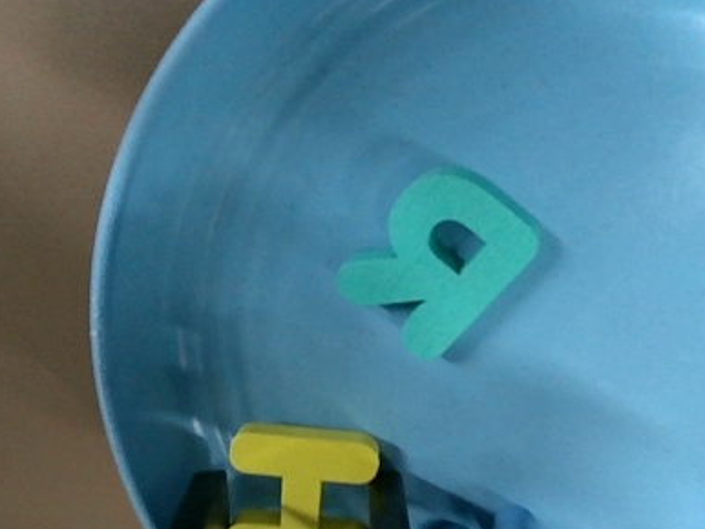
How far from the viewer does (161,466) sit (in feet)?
0.498

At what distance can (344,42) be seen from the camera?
123 millimetres

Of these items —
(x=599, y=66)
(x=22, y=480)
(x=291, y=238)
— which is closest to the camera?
(x=599, y=66)

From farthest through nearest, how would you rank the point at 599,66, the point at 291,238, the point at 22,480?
the point at 22,480 > the point at 291,238 > the point at 599,66

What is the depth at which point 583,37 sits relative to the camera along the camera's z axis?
117mm

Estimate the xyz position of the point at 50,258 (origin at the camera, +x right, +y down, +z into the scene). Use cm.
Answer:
(-7.2, -0.2, 16.6)

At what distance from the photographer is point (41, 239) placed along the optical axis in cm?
16.6

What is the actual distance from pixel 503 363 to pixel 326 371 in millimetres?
37

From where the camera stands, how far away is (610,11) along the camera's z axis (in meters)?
0.115

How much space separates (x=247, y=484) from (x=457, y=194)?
0.080 m

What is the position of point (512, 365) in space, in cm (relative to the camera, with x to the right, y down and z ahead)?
(3.2, 2.0, 14.0)

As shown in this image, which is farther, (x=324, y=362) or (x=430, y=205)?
(x=324, y=362)

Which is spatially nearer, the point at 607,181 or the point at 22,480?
the point at 607,181

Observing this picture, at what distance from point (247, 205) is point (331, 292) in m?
0.025

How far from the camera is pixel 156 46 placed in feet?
0.465

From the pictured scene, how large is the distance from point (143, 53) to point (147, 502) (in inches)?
3.69

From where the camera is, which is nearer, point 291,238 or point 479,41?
point 479,41

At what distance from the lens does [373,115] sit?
0.131m

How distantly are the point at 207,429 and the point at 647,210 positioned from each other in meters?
0.102

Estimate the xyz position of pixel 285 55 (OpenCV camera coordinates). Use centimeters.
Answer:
(-1.2, -3.6, 12.2)

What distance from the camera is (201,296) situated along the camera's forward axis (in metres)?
0.146

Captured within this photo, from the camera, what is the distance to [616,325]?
0.132 metres

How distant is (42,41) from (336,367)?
0.094 meters
